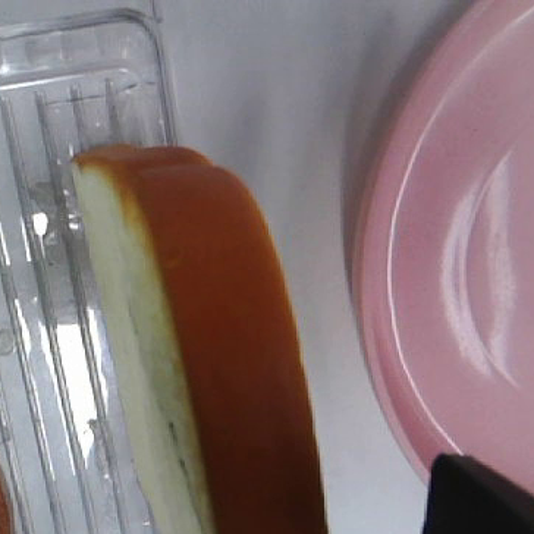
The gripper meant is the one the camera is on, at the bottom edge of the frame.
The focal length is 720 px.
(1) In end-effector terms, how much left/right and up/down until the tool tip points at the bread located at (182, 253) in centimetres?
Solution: 0.1cm right; 4.4cm up.
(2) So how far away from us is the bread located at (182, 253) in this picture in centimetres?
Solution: 10.7cm.
